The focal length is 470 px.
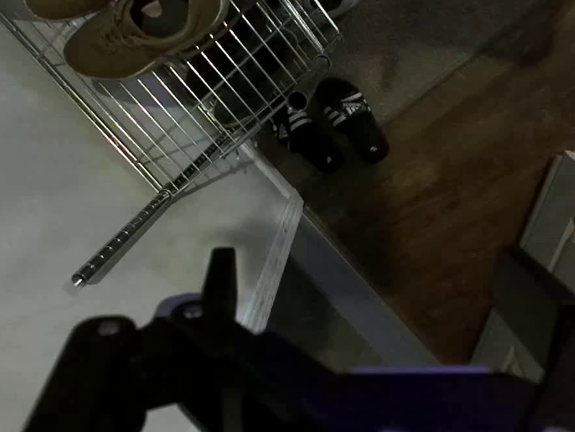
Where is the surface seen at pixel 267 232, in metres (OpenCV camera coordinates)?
(-0.051, 0.041, 1.170)

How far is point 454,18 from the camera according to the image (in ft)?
4.051

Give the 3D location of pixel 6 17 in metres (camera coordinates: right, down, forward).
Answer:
(-0.558, -0.393, 0.941)

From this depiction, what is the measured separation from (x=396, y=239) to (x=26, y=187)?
1.075m

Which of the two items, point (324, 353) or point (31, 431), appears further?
point (324, 353)

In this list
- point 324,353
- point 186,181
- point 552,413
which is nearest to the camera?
point 552,413

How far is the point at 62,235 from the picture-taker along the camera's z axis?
2.358ft

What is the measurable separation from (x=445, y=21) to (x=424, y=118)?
0.827 feet

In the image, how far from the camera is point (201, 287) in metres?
0.851

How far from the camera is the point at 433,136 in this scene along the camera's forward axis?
4.466 ft

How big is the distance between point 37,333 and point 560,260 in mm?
1125

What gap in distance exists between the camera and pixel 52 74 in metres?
0.941

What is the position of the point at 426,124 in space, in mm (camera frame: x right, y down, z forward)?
(391, -258, 1352)

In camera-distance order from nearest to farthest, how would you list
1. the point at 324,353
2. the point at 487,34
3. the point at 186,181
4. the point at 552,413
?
the point at 552,413 → the point at 186,181 → the point at 487,34 → the point at 324,353

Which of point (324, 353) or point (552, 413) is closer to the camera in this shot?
point (552, 413)

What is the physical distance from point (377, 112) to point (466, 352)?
857mm

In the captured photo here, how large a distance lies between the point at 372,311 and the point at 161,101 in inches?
38.22

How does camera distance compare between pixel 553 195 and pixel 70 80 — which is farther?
pixel 553 195

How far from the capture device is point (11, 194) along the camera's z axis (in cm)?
70.6

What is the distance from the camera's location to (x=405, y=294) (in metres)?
1.559

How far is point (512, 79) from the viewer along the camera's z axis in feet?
4.146

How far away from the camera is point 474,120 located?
1.322m

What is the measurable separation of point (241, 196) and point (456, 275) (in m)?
0.745
